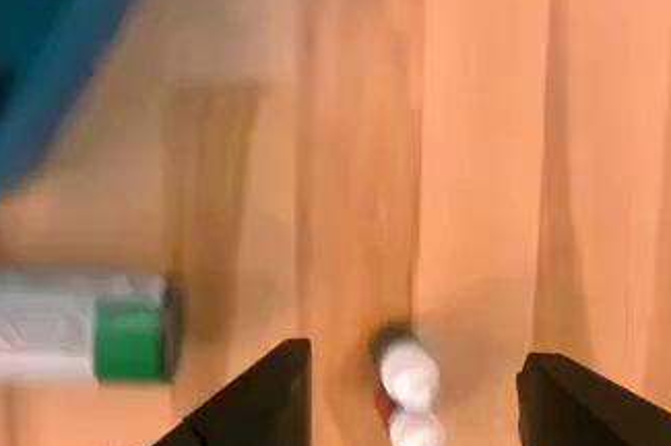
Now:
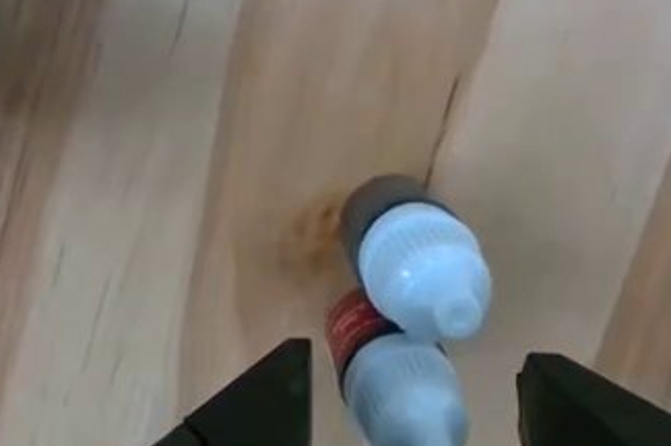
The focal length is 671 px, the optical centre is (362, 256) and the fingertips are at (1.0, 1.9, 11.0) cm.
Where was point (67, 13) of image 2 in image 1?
[217, 292]
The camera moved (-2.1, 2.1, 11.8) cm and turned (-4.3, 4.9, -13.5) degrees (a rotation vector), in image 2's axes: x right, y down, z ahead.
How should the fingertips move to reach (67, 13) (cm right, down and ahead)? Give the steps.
In image 1: (217, 292)
Lens distortion: small
Corrected for the turn = (217, 292) rotated by (4.3, -4.9, 13.5) degrees = (157, 200)
Shift in y = 200 - 13 = 187 px
Pixels from centre = 200 - 256 = -56 px
Depth = (focal length · move down - pixels from centre · move ahead) / shift = (671 · 2.1 - (-56) · 11.8) / 187 = (1409.1 - (-660.8)) / 187 = 2069.9 / 187 = 11.1 cm
Right of the camera = (x - centre x) · depth / focal length = (67 - 362) · 11.1 / 671 = -4.9 cm
Down from the camera = (y - centre y) · depth / focal length = (13 - 256) · 11.1 / 671 = -4.0 cm
Offset = (right, down, depth) - fingertips = (-4.9, -4.0, 11.1) - (1.0, 1.9, 11.0) = (-5.9, -5.9, 0.1) cm
Between the fingers? no
